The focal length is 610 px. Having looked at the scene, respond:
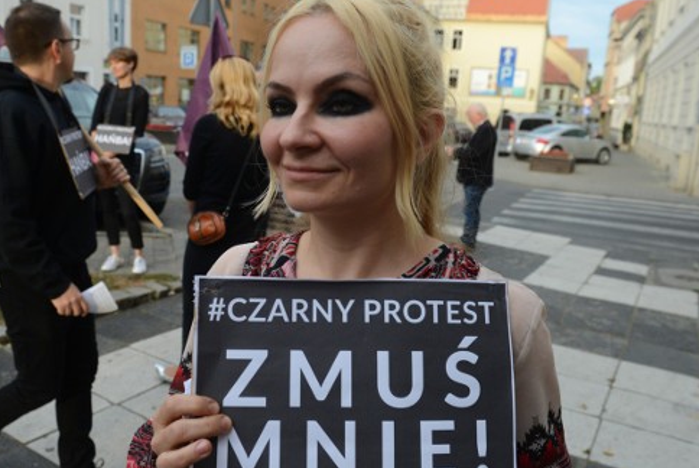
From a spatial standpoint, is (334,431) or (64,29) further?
(64,29)

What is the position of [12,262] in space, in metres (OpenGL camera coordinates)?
(-1.37, -0.11, -2.41)

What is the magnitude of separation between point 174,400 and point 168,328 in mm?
4237

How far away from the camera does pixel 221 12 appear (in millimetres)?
6688

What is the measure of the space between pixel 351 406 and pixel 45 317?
1.94m

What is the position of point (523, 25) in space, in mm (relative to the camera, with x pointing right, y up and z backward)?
(15011, 18070, -54904)

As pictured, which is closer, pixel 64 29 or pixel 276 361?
pixel 276 361

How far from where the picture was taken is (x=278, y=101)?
124 cm

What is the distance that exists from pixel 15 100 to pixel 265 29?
147 cm

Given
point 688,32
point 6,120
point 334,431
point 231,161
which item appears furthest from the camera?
point 688,32

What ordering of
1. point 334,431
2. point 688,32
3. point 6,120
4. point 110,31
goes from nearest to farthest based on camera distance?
point 334,431 < point 6,120 < point 688,32 < point 110,31

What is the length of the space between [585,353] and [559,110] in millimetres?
74009

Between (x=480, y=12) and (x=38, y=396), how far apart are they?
58833 mm

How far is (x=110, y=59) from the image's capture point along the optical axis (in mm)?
6265

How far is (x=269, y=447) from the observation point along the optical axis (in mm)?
1118

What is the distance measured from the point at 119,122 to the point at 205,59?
1.32m

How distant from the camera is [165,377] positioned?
4.10m

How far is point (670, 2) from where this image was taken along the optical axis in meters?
29.6

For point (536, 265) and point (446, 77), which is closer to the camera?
point (446, 77)

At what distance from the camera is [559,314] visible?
6387 millimetres

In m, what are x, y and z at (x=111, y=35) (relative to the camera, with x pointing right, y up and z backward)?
(-14.25, 11.90, -36.30)

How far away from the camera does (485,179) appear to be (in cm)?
927

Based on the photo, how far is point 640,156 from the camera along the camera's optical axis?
3464 cm
